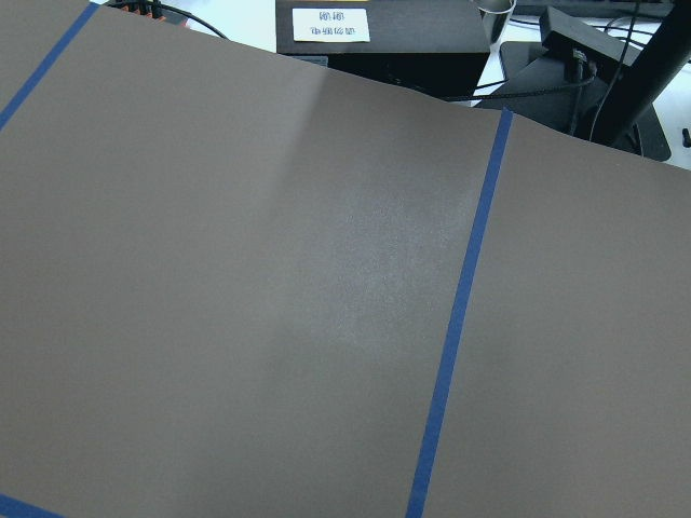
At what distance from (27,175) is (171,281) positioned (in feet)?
0.50

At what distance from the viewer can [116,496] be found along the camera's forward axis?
0.30 metres

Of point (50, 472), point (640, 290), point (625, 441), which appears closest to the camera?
point (50, 472)

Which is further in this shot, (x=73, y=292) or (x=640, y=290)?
(x=640, y=290)

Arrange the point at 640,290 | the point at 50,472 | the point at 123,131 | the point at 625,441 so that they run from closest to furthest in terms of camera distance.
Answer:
the point at 50,472 → the point at 625,441 → the point at 640,290 → the point at 123,131

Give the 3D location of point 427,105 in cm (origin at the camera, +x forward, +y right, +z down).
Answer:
(44.8, 7.3, -13.7)

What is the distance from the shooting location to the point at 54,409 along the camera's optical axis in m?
0.32

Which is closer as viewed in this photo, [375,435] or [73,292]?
[375,435]

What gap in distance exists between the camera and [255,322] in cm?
35.4

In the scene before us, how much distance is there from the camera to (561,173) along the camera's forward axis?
426 millimetres

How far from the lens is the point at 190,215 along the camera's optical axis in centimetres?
38.6

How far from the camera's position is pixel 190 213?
1.270 ft

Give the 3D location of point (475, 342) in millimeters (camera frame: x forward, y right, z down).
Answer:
(358, 93, 61)

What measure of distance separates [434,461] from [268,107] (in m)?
0.31

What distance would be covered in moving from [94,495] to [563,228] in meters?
0.38

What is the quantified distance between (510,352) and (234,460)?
0.662ft

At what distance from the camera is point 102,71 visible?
440mm

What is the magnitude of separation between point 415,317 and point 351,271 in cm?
5.8

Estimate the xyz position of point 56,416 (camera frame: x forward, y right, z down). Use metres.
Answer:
(0.320, -0.186, 0.103)

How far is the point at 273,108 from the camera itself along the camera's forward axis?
435 millimetres

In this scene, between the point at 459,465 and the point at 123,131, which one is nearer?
the point at 459,465

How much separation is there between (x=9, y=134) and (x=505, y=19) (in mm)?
534

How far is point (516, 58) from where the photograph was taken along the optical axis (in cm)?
60.7
